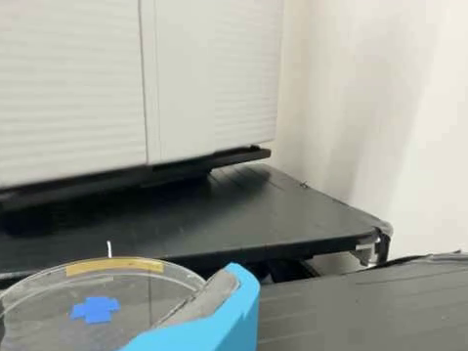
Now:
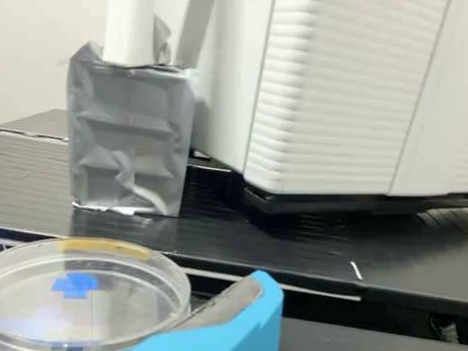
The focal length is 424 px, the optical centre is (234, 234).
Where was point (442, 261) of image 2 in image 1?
[208, 218]
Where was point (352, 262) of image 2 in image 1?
[107, 244]
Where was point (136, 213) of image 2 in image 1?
out of view
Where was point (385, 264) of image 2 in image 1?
[146, 235]
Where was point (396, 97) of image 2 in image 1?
[112, 58]
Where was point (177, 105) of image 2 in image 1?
out of view
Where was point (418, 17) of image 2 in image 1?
out of view
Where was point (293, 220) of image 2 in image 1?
[53, 214]
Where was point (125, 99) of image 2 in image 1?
out of view
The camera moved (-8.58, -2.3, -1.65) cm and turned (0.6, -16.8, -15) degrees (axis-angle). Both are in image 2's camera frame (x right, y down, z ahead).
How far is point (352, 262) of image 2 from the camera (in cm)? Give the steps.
Same point in image 1: (107, 244)
Lens distortion: small
Corrected for the turn = (107, 244) rotated by (-0.6, 16.8, 15) degrees = (235, 232)
Disparity in x = 235 - 352 = -117 px
Pixels from centre = 235 - 234 = 1 px
Depth = (focal length * move right - pixels from centre * move ahead) / disparity = (424 * (-8.58) - 1 * (-1.65)) / (-117) = (-3637.92 - (-1.65)) / (-117) = -3636.27 / (-117) = 31.1 cm
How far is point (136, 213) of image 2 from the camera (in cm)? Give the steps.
Same point in image 1: out of view, so can't triangulate
Depth by eye ~ 35.2 cm
